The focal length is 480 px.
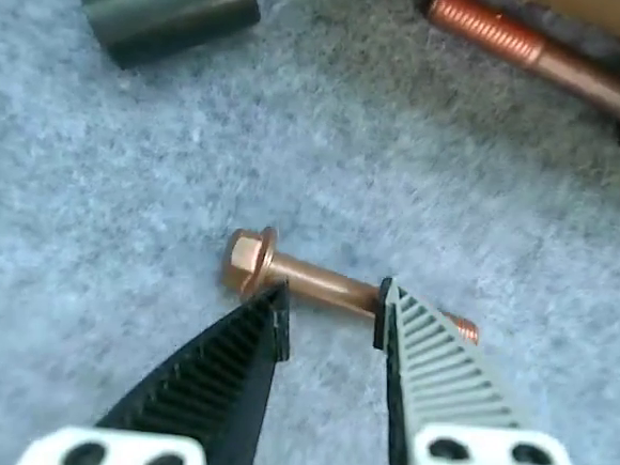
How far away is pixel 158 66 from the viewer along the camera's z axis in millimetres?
115

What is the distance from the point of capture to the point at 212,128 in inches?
4.69

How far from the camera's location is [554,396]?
0.147 metres

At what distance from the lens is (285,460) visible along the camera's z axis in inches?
5.64

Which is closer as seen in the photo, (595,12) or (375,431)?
(595,12)

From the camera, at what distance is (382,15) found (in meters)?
0.118

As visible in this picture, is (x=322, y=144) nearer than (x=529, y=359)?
Yes

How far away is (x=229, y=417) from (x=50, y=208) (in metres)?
0.071

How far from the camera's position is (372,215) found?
12.9 cm

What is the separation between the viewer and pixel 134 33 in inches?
3.93

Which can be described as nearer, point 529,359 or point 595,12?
point 595,12

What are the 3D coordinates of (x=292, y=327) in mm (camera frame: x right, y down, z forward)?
(-5, 26, 134)

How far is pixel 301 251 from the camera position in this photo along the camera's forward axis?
0.129m

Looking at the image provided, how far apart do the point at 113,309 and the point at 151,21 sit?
2.82 inches

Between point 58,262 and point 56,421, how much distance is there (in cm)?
4.5

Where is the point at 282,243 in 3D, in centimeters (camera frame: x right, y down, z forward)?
(-0.7, 0.3, 12.8)

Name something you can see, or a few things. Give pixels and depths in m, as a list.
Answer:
- loose sleeve [169,11]: 0.099 m
- copper bolt [313,282]: 0.124 m

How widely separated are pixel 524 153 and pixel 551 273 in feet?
0.117
